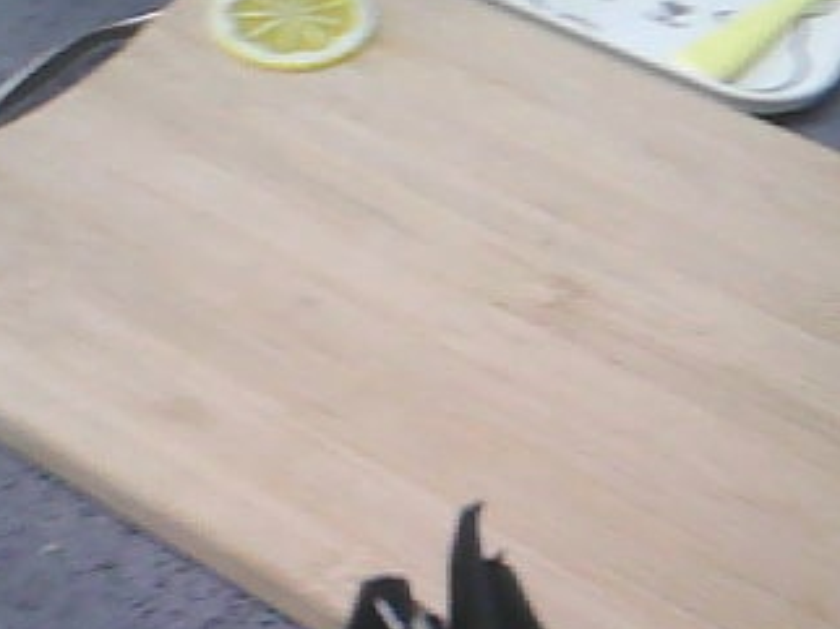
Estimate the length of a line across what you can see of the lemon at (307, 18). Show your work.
True size ≈ 5.9 cm
Edge pixels: (210, 18), (376, 18)
Apparent size = 376 − 210 = 166 px
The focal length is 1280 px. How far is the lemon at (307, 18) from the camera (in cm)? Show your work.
Depth = focal length × true size / apparent size = 1280 × 5.9 / 166 = 45.5 cm
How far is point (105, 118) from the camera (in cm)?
42.0
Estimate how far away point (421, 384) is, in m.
0.36
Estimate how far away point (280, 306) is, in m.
0.37
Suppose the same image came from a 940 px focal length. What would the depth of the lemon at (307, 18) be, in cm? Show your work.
Depth = focal length × true size / apparent size = 940 × 5.9 / 166 = 33.4 cm
